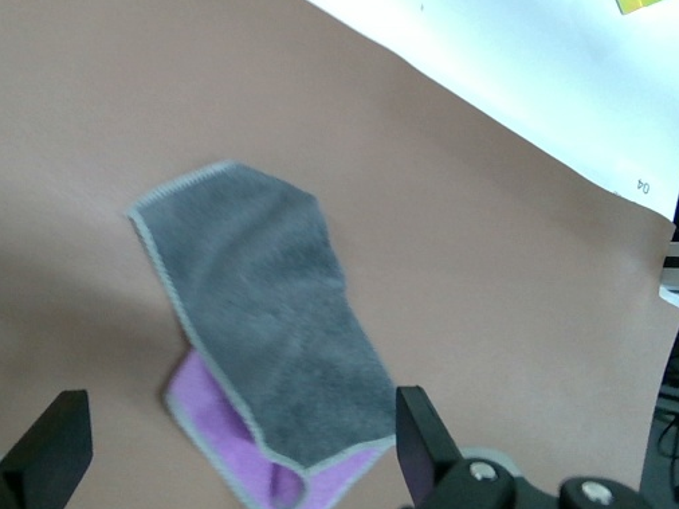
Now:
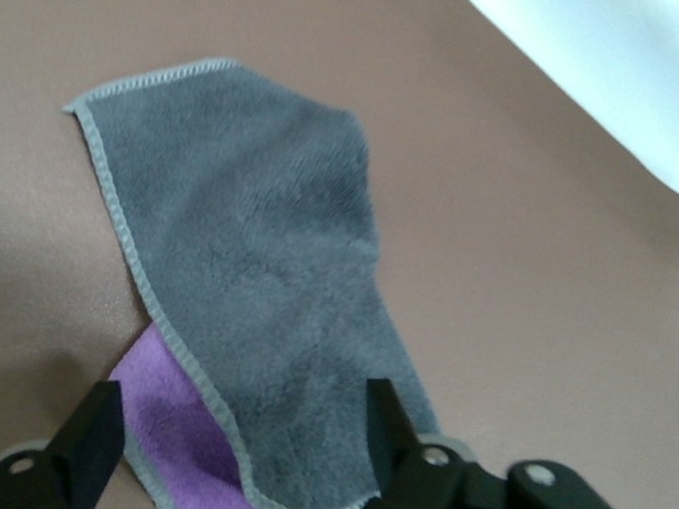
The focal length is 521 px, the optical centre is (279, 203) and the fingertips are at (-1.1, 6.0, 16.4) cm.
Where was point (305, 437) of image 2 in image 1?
[302, 411]
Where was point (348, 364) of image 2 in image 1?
[327, 362]
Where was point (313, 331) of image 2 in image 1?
[296, 348]
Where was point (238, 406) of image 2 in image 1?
[251, 400]
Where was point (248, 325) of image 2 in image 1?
[254, 347]
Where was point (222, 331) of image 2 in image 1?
[237, 352]
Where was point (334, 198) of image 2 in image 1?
[307, 256]
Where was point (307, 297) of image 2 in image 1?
[292, 326]
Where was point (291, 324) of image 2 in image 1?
[282, 345]
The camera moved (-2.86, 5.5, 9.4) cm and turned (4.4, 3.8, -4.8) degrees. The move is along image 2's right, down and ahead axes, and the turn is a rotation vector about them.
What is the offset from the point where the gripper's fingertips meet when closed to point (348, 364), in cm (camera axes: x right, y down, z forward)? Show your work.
In image 1: (327, 362)
Lens distortion: small
With the camera's turn undone = (327, 362) rotated by (-4.4, -3.8, 4.8) degrees = (278, 408)
Parallax in x = 278 − 348 = -70 px
Pixels from centre = 278 − 279 = -1 px
Depth = (focal length × move right − pixels from centre × move ahead) / parallax = (521 × (-2.86) − (-1) × 9.4) / (-70) = (-1490.06 − (-9.4)) / (-70) = -1480.66 / (-70) = 21.2 cm
Right of the camera = (x − centre x) × depth / focal length = (348 − 279) × 21.2 / 521 = 2.8 cm
Down from the camera = (y − centre y) × depth / focal length = (364 − 203) × 21.2 / 521 = 6.6 cm
Offset = (right, down, depth) − fingertips = (2.8, 6.6, 21.2) − (-1.1, 6.0, 16.4) = (3.9, 0.6, 4.8) cm
Between the fingers? no
